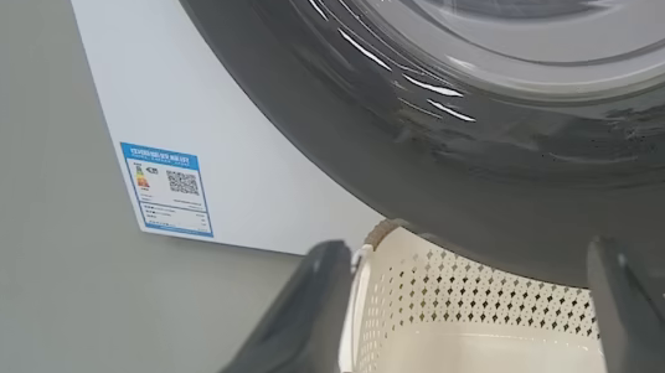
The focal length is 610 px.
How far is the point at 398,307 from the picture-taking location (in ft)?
1.87

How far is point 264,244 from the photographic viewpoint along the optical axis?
64.0 centimetres

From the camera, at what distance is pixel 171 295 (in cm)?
62.3

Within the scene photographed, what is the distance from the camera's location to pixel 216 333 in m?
0.59

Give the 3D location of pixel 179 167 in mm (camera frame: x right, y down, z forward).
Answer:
(-134, -16, 595)

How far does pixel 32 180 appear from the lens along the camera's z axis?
0.72 metres

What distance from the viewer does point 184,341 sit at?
0.59m

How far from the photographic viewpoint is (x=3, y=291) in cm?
61.9

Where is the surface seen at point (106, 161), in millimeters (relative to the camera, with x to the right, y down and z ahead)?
(-245, -27, 745)

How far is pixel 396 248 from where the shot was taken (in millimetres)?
511

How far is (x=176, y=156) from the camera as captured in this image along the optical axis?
23.15 inches

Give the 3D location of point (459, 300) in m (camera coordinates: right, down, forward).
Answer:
(0.125, 0.113, 0.584)
